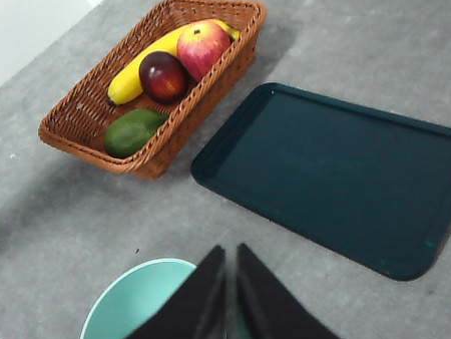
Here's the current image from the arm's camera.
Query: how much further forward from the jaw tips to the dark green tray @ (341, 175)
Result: About 30.3 centimetres.
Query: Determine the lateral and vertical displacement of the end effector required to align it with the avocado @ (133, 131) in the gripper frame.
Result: Left by 10.6 centimetres, down by 9.1 centimetres.
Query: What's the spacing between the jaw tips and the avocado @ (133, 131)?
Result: About 40.1 centimetres.
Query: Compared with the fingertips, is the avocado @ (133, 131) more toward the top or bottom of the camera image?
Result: Top.
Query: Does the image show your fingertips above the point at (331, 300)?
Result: Yes.
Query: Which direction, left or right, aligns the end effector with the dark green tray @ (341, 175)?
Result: Right.
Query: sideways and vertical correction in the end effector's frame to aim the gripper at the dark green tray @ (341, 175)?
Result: Right by 11.1 centimetres, down by 11.1 centimetres.
